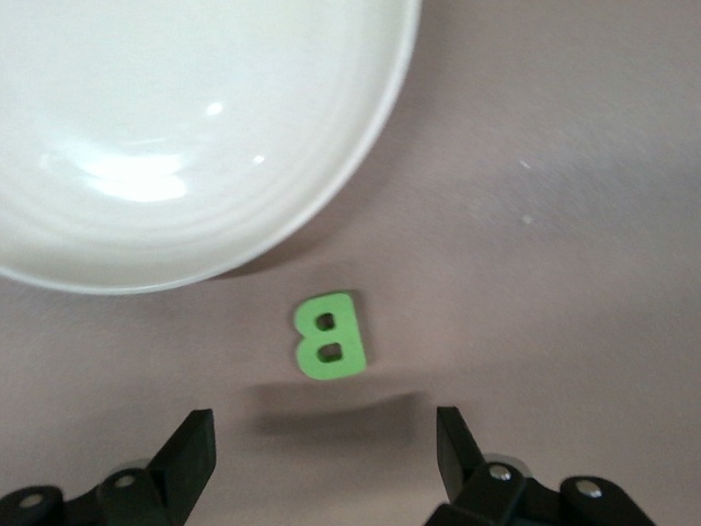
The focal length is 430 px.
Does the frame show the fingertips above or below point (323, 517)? above
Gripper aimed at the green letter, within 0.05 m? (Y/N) Y
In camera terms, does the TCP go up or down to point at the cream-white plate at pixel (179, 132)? up
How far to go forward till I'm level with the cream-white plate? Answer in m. around 0.006 m
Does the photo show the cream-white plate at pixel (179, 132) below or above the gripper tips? above
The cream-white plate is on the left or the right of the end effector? left
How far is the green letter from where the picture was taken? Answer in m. around 0.165 m
